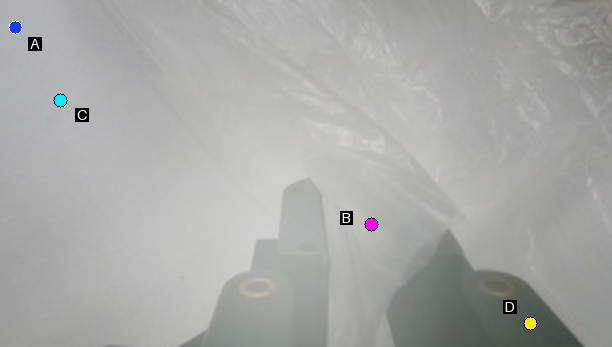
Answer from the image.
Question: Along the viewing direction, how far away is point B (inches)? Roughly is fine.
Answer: 3 in or so.

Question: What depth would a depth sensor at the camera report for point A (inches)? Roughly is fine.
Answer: It's roughly 6 in from the lens.

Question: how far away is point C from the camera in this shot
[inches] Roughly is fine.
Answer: The camera is 6 in from point C.

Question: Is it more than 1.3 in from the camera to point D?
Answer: yes

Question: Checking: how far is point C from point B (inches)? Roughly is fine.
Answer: About 4 in apart.

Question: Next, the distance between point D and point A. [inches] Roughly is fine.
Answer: 7 in or so.

